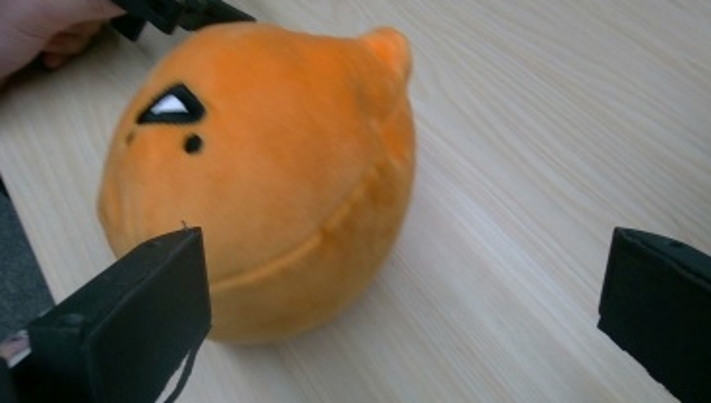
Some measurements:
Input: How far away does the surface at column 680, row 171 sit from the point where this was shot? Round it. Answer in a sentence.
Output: From the lens, the surface at column 680, row 171 is about 26 cm away.
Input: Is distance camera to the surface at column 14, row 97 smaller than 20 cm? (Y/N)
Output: N.
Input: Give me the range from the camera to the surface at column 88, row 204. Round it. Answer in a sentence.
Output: Relative to the camera, the surface at column 88, row 204 sits at a depth of 24 cm.
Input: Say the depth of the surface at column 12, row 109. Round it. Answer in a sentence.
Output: Along the camera's viewing axis, the surface at column 12, row 109 is 27 cm out.
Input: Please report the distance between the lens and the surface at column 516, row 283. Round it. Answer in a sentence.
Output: In this image, the depth of the surface at column 516, row 283 is roughly 22 cm.
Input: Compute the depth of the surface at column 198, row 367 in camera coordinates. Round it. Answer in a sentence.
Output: Along the camera's viewing axis, the surface at column 198, row 367 is 20 cm out.
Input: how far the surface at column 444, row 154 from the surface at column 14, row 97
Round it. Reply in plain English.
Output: Straight-line distance, the surface at column 444, row 154 to the surface at column 14, row 97: 28 cm.
